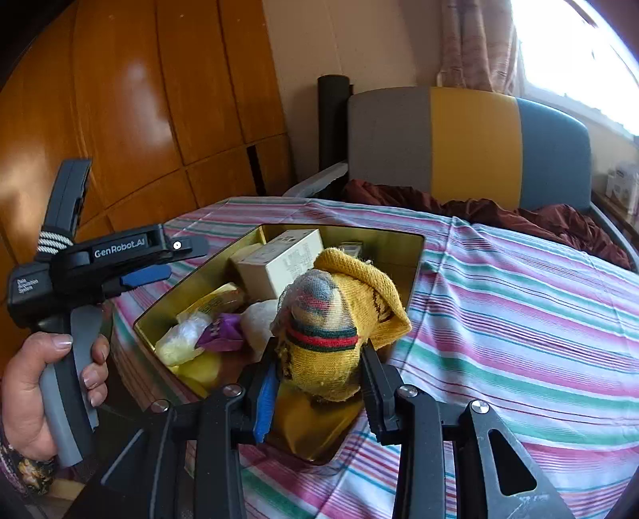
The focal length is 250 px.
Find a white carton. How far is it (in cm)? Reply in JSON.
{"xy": [267, 271], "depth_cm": 25.2}
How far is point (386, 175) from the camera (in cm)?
93.5
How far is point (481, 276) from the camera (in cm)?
28.2
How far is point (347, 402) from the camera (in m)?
0.188
